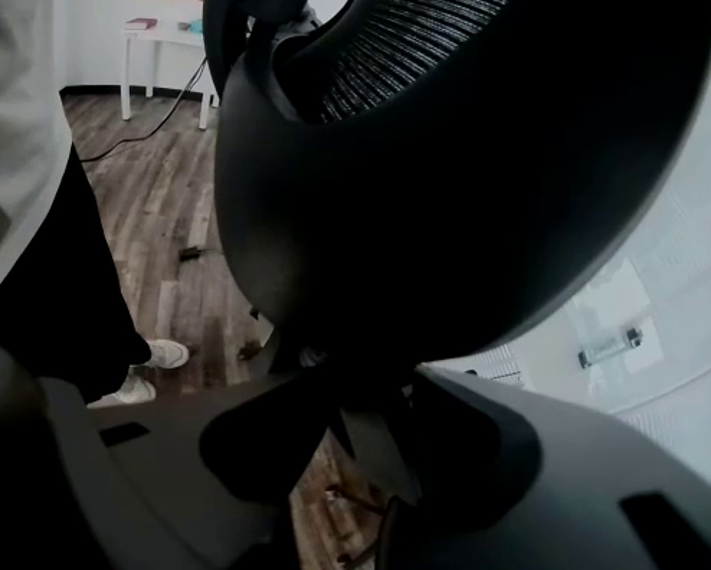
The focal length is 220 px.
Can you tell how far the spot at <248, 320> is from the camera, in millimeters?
1051
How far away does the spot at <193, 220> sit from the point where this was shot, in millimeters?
1121
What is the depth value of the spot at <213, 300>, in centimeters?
100.9
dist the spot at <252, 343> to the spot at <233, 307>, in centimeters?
20.4
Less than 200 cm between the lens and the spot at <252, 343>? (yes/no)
Yes.
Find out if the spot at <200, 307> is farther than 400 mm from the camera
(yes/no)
Yes.
